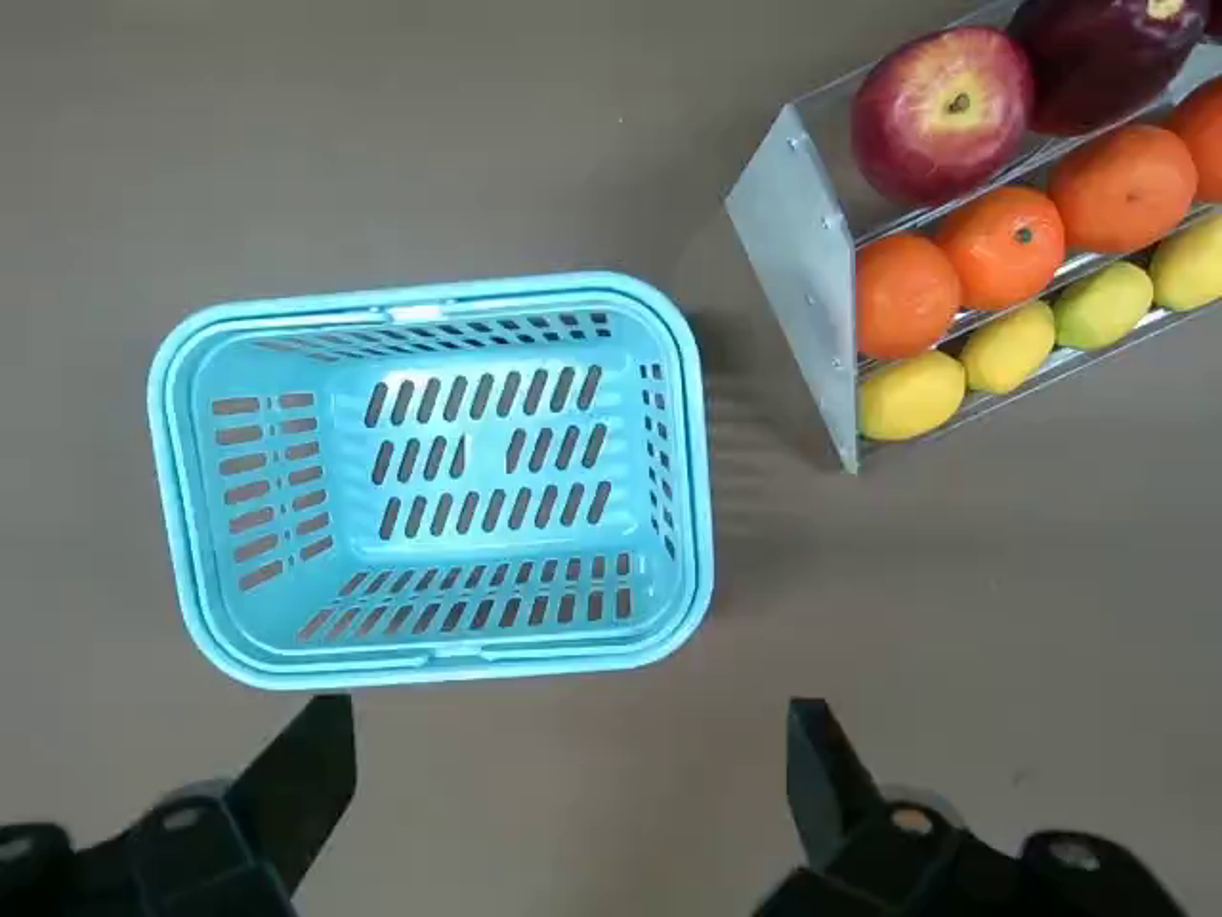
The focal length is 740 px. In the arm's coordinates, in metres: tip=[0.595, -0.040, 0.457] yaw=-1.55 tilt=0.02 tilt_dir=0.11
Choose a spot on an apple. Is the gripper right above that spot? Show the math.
Apple: at (944, 104)
Going straight down, the gripper lands at: (614, 471)
Error right in the picture ≈ 0.153 m
Error up in the picture ≈ 0.192 m
Picture right, in the arm's axes = (cos(yaw), sin(yaw)) = (cos(-1.55), sin(-1.55)) = (0.021, -1.000)
Picture up, in the arm's axes = (-sin(yaw), cos(yaw)) = (1.000, 0.021)
Move = error right × picture right + error up × picture up = 0.153 × (0.021, -1.000) + 0.192 × (1.000, 0.021) = (0.195, -0.149) m
Goal = tip + move = (0.595, -0.040) + (0.195, -0.149) = (0.790, -0.189) m
Length of the move = √(0.195² + (-0.149)²) = 0.245 m
Lined up (within 0.02 m)? 0.245 ≥ 0.02, so no
